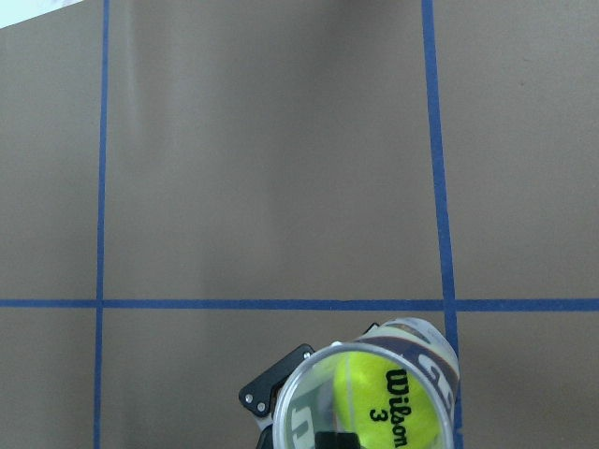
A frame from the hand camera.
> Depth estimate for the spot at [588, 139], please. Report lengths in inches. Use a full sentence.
From the viewpoint of this photo, the spot at [588, 139] is 13.7 inches away.
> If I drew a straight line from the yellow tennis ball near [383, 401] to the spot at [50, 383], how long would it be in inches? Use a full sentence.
As the crow flies, the yellow tennis ball near [383, 401] to the spot at [50, 383] is 19.7 inches.
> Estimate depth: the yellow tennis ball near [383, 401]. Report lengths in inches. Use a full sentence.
From the viewpoint of this photo, the yellow tennis ball near [383, 401] is 7.8 inches away.
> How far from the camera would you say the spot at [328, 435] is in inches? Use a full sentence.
Relative to the camera, the spot at [328, 435] sits at a depth of 7.0 inches.
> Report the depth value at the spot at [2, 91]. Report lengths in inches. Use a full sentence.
The estimated depth of the spot at [2, 91] from the camera is 24.6 inches.
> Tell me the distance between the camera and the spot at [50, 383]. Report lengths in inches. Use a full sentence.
In this image, the depth of the spot at [50, 383] is roughly 21.2 inches.
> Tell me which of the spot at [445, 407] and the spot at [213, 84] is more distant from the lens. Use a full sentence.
Of the spot at [445, 407] and the spot at [213, 84], the camera is farther from the spot at [213, 84].
